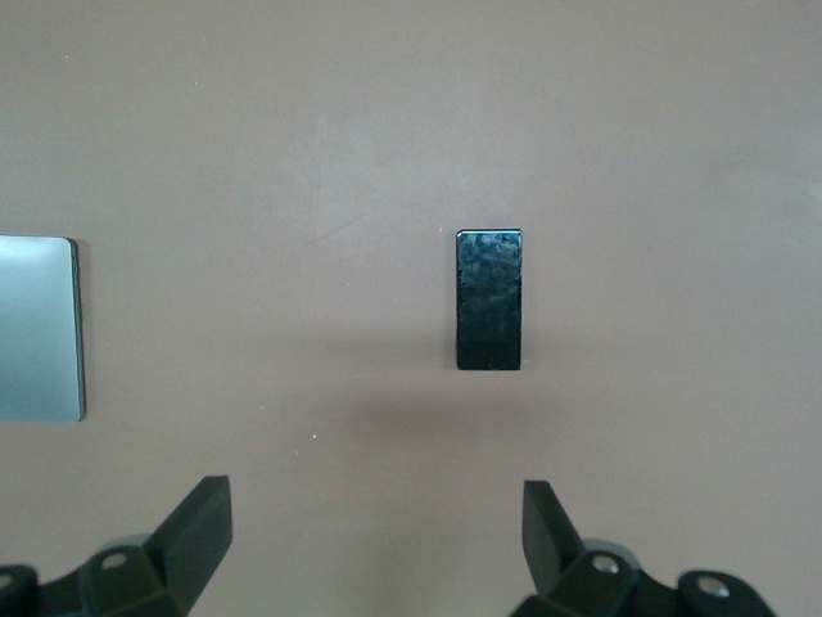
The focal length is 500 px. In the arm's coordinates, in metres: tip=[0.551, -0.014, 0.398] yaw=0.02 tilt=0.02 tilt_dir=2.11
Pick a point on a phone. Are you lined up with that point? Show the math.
Phone: at (489, 253)
Where the gripper would land: (405, 330)
Gap right in the picture ≈ 0.094 m
Gap up in the picture ≈ 0.083 m
Picture right, in the arm's axes = (cos(yaw), sin(yaw)) = (cos(0.02), sin(0.02)) = (1.000, 0.020)
Picture up, in the arm's axes = (-sin(yaw), cos(yaw)) = (-0.020, 1.000)
Move = gap right × picture right + gap up × picture up = 0.094 × (1.000, 0.020) + 0.083 × (-0.020, 1.000) = (0.092, 0.085) m
Goal = tip + move = (0.551, -0.014) + (0.092, 0.085) = (0.643, 0.071) m
Distance to move = √(0.092² + 0.085²) = 0.125 m
Lined up (within 0.02 m)? 0.125 ≥ 0.02, so no
